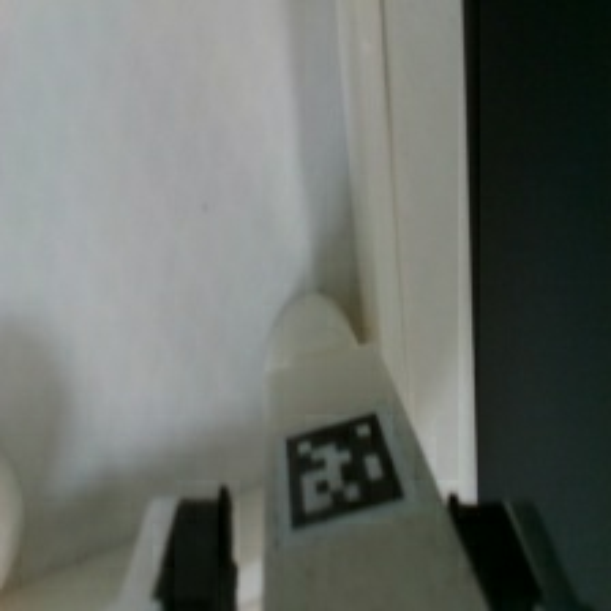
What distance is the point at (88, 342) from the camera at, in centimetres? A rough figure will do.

Its depth is about 13 cm.

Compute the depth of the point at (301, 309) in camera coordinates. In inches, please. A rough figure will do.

The camera is 5 in from the point at (301, 309).

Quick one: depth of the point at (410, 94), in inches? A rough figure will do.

Around 4 in.

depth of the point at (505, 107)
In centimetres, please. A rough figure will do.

Around 14 cm.

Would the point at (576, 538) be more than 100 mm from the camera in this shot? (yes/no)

yes

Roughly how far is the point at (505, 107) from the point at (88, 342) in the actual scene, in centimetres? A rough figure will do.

That's roughly 14 cm.

